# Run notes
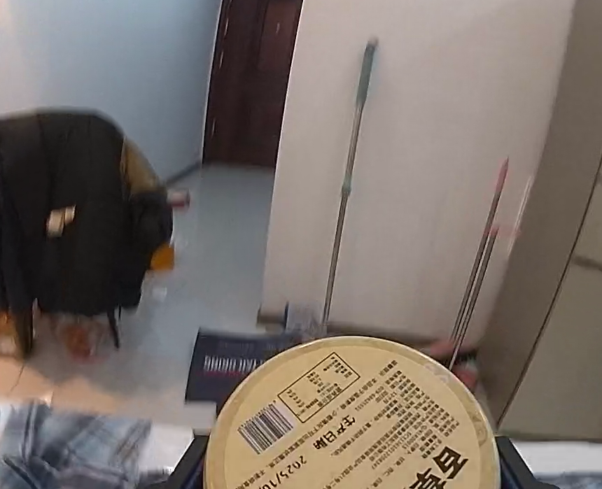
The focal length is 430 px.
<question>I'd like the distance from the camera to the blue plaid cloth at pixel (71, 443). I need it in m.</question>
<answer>Roughly 0.29 m.</answer>
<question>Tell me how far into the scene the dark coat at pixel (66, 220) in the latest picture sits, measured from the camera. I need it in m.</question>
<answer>Roughly 1.15 m.</answer>
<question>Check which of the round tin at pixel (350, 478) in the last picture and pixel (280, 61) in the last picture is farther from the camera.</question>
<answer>Pixel (280, 61) in the last picture.</answer>
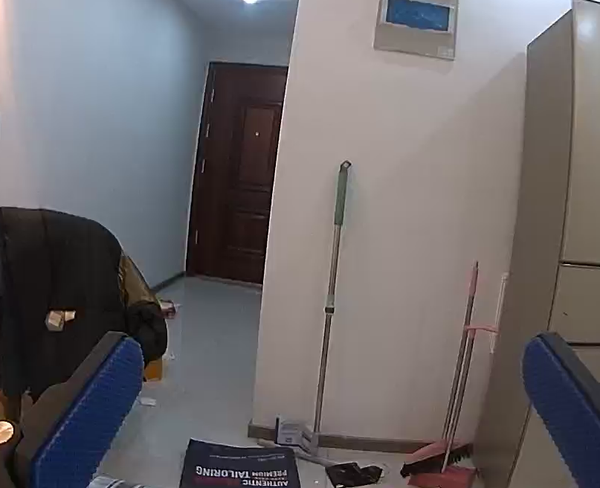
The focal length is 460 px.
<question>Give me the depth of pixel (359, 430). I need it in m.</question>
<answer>Roughly 1.78 m.</answer>
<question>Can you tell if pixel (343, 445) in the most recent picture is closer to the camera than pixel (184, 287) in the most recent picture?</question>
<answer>Yes.</answer>
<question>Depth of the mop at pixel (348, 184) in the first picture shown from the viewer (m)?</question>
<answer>Roughly 1.52 m.</answer>
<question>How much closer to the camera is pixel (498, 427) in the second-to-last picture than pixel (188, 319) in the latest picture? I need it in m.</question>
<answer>1.98 m.</answer>
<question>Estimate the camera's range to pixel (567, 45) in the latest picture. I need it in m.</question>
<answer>Roughly 1.13 m.</answer>
